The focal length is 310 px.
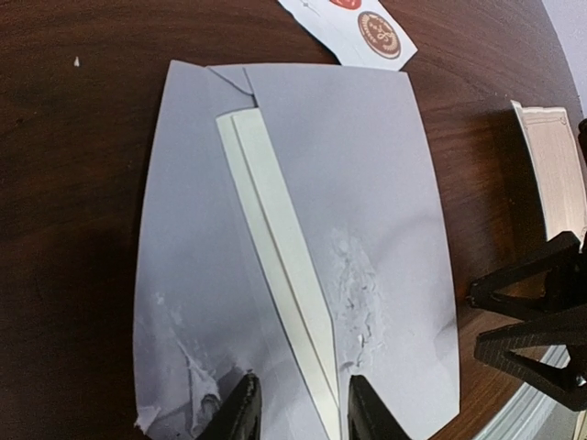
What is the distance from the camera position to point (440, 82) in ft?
0.561

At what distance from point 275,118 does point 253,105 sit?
10 mm

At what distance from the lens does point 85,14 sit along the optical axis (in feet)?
0.276

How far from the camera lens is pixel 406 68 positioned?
0.157 metres

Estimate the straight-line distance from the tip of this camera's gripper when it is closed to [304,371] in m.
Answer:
0.030

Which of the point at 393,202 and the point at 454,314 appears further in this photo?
the point at 454,314

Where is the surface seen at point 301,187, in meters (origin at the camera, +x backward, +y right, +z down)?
(-0.123, 0.000, -0.017)

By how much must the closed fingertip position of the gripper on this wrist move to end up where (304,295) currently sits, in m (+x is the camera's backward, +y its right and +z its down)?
(-0.030, 0.000, -0.026)

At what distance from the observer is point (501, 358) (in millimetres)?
124

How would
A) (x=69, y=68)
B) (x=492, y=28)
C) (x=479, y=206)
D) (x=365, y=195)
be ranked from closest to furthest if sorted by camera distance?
(x=69, y=68) < (x=365, y=195) < (x=479, y=206) < (x=492, y=28)

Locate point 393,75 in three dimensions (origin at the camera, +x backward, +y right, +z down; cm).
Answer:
(-15.1, 5.1, -8.5)

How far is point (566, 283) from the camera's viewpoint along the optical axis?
142 mm

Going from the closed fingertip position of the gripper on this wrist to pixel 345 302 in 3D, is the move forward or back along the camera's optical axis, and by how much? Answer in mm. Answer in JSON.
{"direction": "forward", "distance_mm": 38}

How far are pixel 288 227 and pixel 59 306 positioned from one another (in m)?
0.092

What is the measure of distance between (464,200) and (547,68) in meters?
0.347

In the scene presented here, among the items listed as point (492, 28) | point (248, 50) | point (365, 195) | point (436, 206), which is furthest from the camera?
point (492, 28)

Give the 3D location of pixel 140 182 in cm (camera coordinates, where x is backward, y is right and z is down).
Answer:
(-9.8, -5.6, -1.6)

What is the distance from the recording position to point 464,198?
0.572 ft

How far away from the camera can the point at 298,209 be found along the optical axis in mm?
123

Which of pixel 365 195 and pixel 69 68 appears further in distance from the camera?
pixel 365 195

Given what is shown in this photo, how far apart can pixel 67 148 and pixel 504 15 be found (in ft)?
1.400

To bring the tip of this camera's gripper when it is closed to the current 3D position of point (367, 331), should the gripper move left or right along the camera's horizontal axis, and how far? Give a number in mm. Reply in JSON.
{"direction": "right", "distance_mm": 30}

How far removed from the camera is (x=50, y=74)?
80mm

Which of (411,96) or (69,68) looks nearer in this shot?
(69,68)

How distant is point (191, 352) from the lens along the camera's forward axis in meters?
0.102

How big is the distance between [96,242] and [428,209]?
0.155 m
